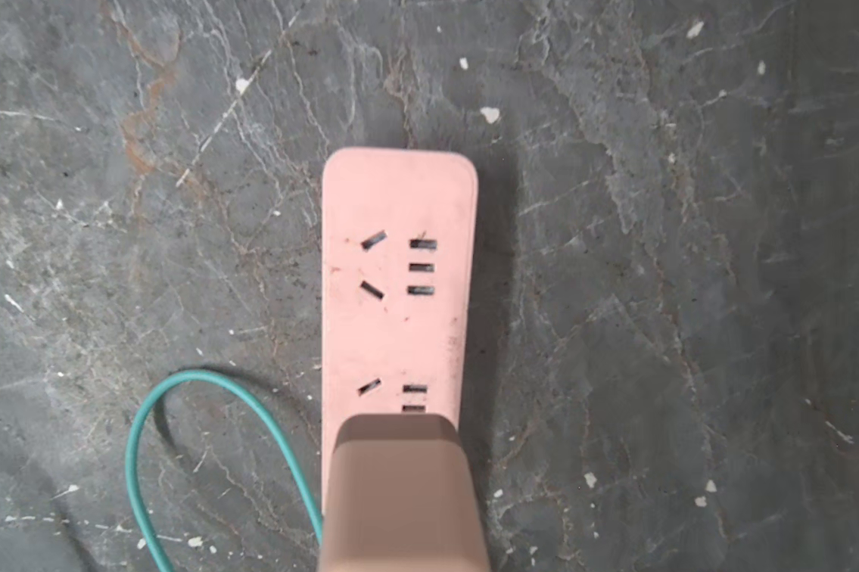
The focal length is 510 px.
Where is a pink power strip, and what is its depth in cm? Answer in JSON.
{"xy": [399, 200], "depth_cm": 14.3}
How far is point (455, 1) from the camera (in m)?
0.15
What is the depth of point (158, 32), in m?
0.15
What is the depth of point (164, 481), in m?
0.19
